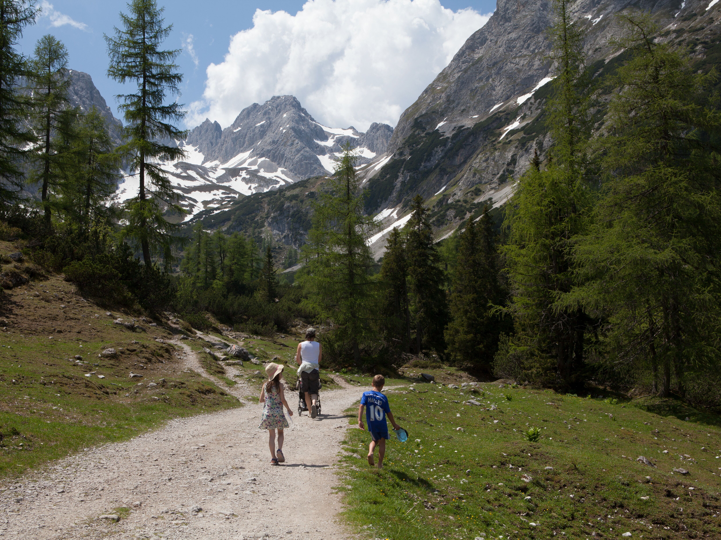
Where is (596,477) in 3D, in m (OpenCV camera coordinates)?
(4.94, 4.35, 8.45)

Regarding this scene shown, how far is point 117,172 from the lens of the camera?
32.7 m

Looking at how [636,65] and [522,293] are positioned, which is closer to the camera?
[636,65]

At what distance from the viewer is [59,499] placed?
5.55m

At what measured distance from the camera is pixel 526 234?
21557 mm

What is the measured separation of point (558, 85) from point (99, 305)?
26.3 meters

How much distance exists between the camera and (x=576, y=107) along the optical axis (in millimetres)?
21701

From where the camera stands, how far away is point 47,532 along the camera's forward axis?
4.60 metres

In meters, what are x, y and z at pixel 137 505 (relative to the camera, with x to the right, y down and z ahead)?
(-3.11, 3.30, 5.59)

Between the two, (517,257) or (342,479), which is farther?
(517,257)

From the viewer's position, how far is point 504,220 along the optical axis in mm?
22051

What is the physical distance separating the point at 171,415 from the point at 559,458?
1020 cm

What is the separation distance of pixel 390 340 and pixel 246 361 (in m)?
14.5

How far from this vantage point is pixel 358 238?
26032 mm

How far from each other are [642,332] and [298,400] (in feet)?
49.5

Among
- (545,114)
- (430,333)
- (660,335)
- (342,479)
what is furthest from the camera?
(430,333)

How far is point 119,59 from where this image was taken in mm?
23230

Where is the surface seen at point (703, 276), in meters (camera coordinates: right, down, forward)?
(13.67, 0.28, 16.12)

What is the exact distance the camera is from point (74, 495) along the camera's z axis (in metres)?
5.75

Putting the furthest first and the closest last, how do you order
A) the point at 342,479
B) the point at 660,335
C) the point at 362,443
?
the point at 660,335 → the point at 362,443 → the point at 342,479

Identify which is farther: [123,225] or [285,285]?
[285,285]

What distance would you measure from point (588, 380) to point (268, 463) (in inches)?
802

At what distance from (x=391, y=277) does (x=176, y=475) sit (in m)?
30.0
